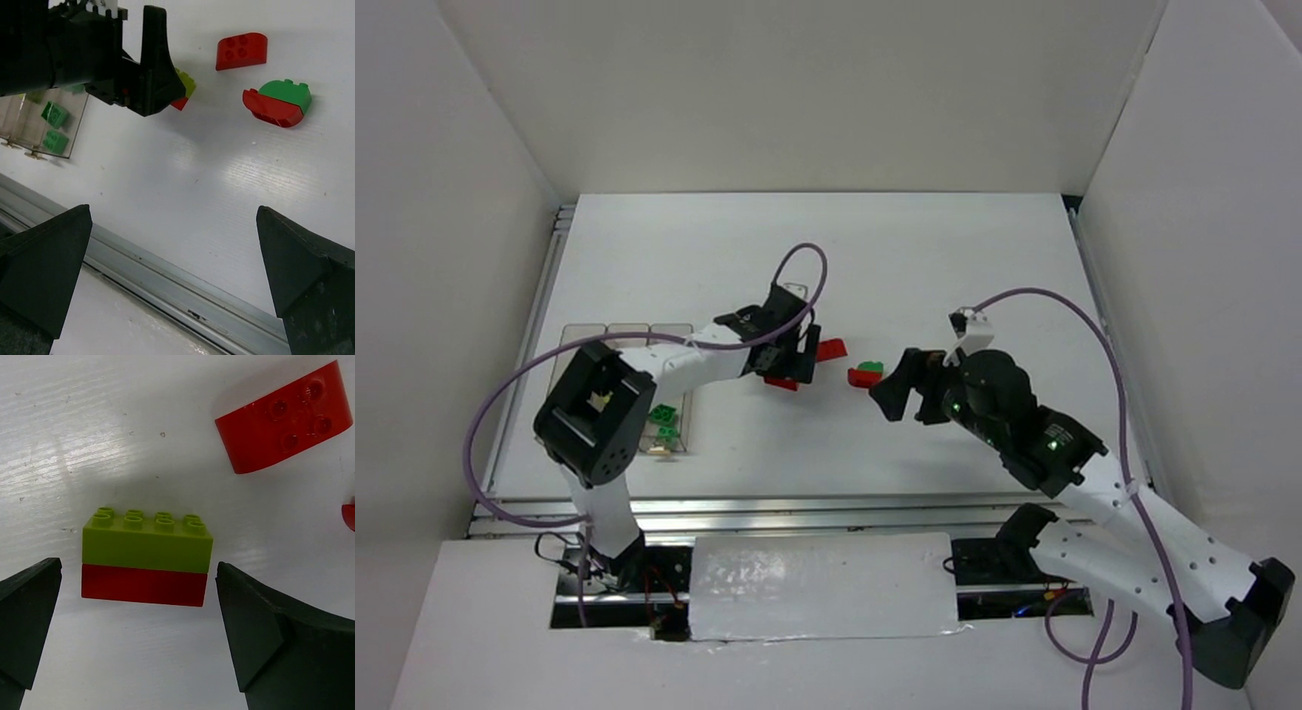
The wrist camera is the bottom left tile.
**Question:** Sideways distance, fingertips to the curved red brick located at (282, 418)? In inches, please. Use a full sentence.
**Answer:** The side-to-side move that centers the gripper on the curved red brick located at (282, 418) is 2.7 inches right.

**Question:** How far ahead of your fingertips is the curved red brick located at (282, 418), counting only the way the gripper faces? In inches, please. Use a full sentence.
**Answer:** The fingertips would come level with the curved red brick located at (282, 418) after a forward move of 1.9 inches.

